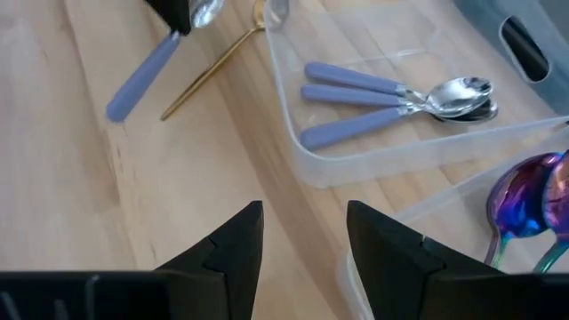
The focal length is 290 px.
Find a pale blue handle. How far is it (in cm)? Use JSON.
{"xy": [321, 71], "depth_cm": 26.6}
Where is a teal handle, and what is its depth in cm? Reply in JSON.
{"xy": [560, 247], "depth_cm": 18.0}
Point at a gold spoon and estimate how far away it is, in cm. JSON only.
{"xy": [206, 75], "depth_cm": 27.4}
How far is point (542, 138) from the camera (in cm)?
25.2
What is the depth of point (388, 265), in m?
0.076
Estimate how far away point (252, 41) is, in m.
0.291
